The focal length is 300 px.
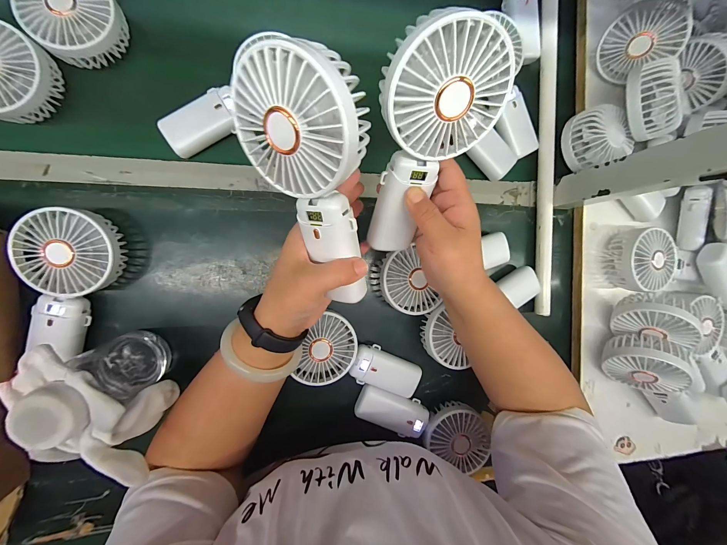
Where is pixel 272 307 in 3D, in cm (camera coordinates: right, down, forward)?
(-7.6, 2.9, 25.5)

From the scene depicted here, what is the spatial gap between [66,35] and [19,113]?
93 mm

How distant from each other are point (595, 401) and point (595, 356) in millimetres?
65

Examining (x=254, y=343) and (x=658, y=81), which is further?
(x=658, y=81)

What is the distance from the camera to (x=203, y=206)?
0.36m

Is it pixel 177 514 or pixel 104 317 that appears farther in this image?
pixel 104 317

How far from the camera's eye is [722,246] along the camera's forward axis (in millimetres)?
410

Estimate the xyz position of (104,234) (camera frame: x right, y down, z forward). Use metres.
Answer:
(-0.259, -0.038, 0.305)

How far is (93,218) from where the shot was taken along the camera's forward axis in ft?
1.02

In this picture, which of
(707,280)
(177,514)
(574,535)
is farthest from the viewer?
(707,280)

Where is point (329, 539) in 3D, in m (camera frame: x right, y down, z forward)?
(-0.025, 0.190, 0.217)

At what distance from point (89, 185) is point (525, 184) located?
54.8 centimetres

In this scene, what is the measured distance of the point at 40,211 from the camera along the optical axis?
29.0cm

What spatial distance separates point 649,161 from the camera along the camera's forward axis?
0.31 metres

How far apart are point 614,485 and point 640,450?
0.33 metres

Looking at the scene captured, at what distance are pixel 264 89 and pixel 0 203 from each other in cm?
37.8

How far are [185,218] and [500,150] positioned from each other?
410mm

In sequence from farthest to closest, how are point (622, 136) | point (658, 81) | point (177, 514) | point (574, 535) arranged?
point (622, 136), point (658, 81), point (177, 514), point (574, 535)

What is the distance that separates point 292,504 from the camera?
236 millimetres

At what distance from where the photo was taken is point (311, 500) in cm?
24.0

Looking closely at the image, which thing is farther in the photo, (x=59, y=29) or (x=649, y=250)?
(x=649, y=250)

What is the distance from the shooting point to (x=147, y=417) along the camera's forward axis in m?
0.28

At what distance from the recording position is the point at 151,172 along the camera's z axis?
1.157 ft
